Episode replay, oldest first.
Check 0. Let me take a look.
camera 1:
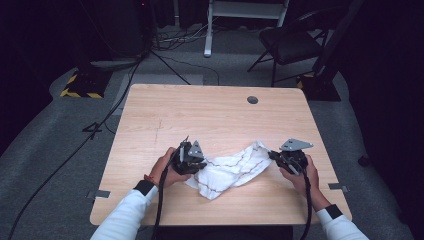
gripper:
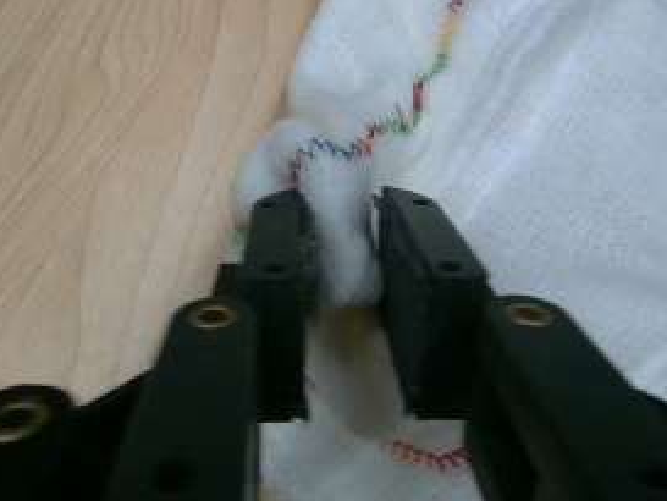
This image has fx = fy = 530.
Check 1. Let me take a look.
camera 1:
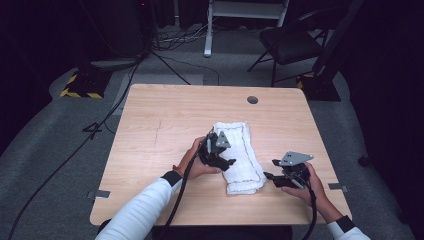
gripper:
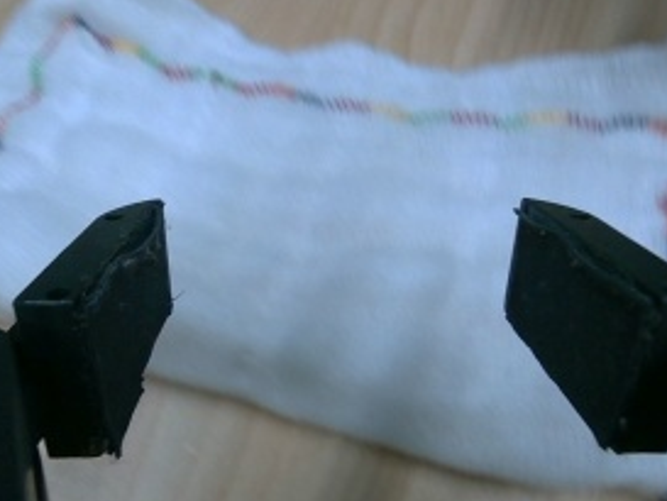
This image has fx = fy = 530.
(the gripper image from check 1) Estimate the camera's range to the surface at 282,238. 17.2 cm
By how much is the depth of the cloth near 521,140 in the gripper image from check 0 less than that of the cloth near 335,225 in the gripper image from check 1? 4.6 cm
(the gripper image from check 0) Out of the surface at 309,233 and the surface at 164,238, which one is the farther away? the surface at 164,238
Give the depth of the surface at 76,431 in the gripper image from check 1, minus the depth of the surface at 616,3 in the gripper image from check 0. -7.1 cm
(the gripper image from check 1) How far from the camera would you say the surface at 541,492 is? 13.7 cm
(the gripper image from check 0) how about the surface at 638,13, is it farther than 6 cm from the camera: yep
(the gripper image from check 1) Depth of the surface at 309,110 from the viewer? 19.5 cm
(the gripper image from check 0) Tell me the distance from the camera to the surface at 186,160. 15.7 cm
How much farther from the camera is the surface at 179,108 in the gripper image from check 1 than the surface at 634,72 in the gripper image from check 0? 6.3 cm
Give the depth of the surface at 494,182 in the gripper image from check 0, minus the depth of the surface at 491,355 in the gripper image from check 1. -2.7 cm
